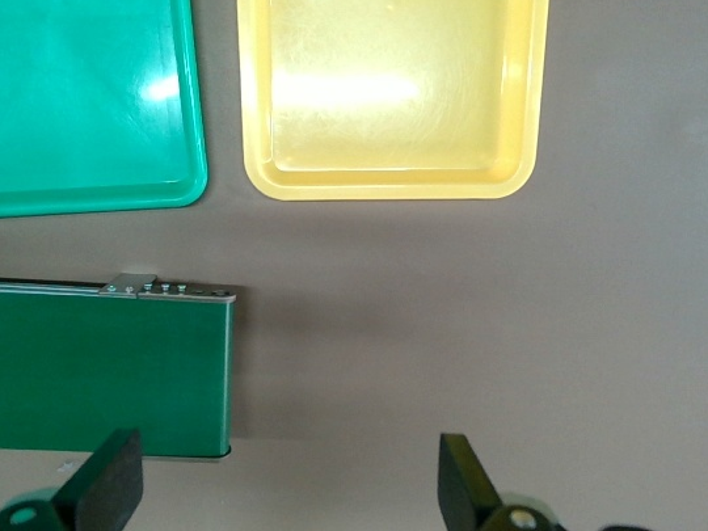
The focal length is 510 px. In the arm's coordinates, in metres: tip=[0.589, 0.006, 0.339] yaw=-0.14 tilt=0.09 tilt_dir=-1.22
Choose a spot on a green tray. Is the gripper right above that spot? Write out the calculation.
Green tray: at (51, 199)
Spot straight below the gripper: (299, 254)
Gap right in the picture ≈ -0.225 m
Gap up in the picture ≈ 0.060 m
Picture right, in the arm's axes = (cos(yaw), sin(yaw)) = (cos(-0.14), sin(-0.14)) = (0.990, -0.140)
Picture up, in the arm's axes = (-sin(yaw), cos(yaw)) = (0.140, 0.990)
Move = gap right × picture right + gap up × picture up = -0.225 × (0.990, -0.140) + 0.060 × (0.140, 0.990) = (-0.214, 0.091) m
Goal = tip + move = (0.589, 0.006) + (-0.214, 0.091) = (0.375, 0.097) m
Length of the move = √((-0.214)² + 0.091²) = 0.233 m
Lined up (within 0.02 m)? 0.233 ≥ 0.02, so no
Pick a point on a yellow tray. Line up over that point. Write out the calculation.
Yellow tray: at (391, 185)
Spot straight below the gripper: (299, 254)
Gap right in the picture ≈ 0.087 m
Gap up in the picture ≈ 0.067 m
Picture right, in the arm's axes = (cos(yaw), sin(yaw)) = (cos(-0.14), sin(-0.14)) = (0.990, -0.140)
Picture up, in the arm's axes = (-sin(yaw), cos(yaw)) = (0.140, 0.990)
Move = gap right × picture right + gap up × picture up = 0.087 × (0.990, -0.140) + 0.067 × (0.140, 0.990) = (0.096, 0.054) m
Goal = tip + move = (0.589, 0.006) + (0.096, 0.054) = (0.685, 0.060) m
Length of the move = √(0.096² + 0.054²) = 0.110 m
Lined up already (within 0.02 m)? 0.110 ≥ 0.02, so no
